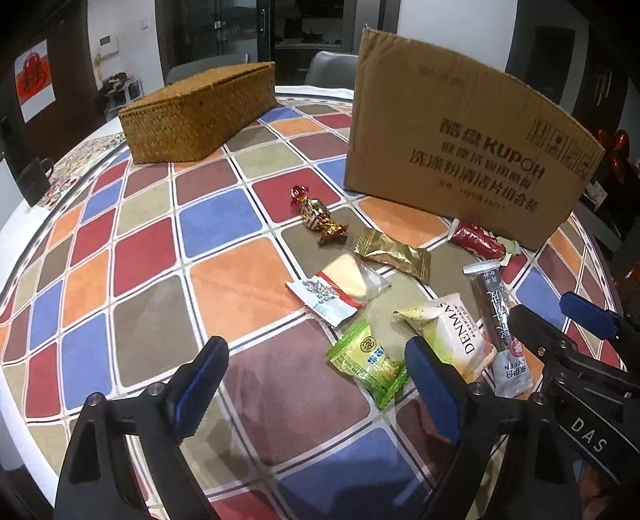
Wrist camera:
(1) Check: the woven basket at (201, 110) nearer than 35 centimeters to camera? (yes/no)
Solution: yes
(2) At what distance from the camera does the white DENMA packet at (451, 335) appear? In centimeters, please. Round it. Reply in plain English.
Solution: In camera coordinates, the white DENMA packet at (451, 335) has a depth of 11 centimeters.
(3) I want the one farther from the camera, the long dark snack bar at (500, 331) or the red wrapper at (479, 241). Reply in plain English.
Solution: Of the long dark snack bar at (500, 331) and the red wrapper at (479, 241), the one farther from the camera is the red wrapper.
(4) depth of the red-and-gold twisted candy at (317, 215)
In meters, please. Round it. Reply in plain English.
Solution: The estimated depth of the red-and-gold twisted candy at (317, 215) from the camera is 0.18 meters.
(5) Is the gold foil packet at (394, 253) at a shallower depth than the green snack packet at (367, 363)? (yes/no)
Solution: no
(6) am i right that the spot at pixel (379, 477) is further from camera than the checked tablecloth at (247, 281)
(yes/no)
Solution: no
